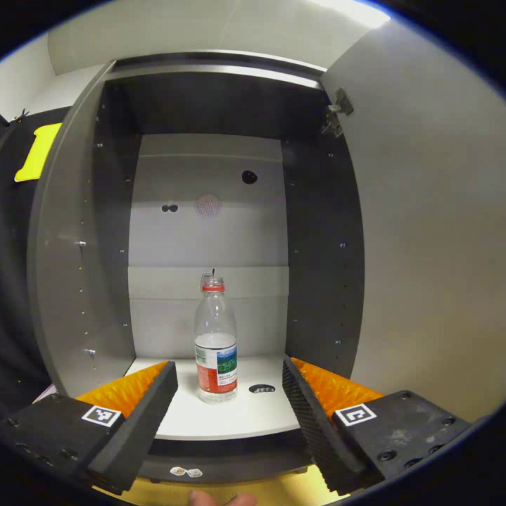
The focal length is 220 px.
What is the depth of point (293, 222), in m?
0.46
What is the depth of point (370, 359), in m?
0.20
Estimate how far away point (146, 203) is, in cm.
46.0
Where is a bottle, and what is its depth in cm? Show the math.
Location: (216, 322)
Edge pixels: (194, 337), (235, 335)
Apparent size = √((235 − 194)² + (337 − 335)²) = 41 px
True size ≈ 5.6 cm
Depth = focal length × true size ÷ apparent size = 220 × 5.6 ÷ 41 = 30.0 cm
